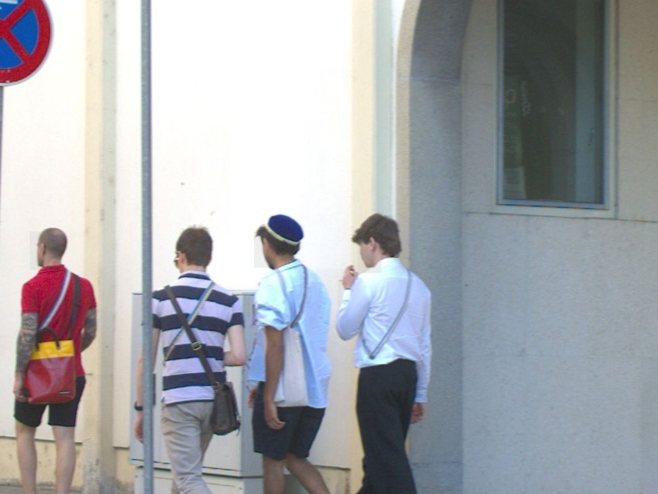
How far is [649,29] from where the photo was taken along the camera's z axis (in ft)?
47.5

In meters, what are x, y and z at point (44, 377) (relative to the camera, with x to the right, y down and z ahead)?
(-1.73, 0.79, 13.53)

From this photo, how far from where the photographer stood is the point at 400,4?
12.7m

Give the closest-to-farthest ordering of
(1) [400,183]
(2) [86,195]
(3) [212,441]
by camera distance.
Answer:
(3) [212,441]
(1) [400,183]
(2) [86,195]

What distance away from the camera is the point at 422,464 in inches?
461

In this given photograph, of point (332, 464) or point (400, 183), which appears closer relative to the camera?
point (332, 464)

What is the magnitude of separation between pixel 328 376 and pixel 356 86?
2303mm

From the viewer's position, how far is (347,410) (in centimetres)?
1150

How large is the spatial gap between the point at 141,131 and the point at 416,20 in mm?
2845

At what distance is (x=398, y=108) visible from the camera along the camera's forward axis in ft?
41.6

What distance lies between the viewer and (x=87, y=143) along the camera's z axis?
15350 mm

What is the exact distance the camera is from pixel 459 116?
12.7 metres

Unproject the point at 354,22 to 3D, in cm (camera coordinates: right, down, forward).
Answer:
(15, -132, 1317)

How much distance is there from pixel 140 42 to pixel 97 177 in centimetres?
102

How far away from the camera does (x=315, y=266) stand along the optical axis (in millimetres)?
11548

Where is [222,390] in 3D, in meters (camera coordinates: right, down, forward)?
(-0.54, 0.72, 11.24)

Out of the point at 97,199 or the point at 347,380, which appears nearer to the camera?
the point at 347,380

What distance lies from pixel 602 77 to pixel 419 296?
3.47 meters

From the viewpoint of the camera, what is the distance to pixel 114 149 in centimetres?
1488

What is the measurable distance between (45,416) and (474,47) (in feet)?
11.4

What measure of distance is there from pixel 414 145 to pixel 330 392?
1.89m

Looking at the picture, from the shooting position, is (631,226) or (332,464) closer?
(332,464)

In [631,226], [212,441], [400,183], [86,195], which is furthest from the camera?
[86,195]
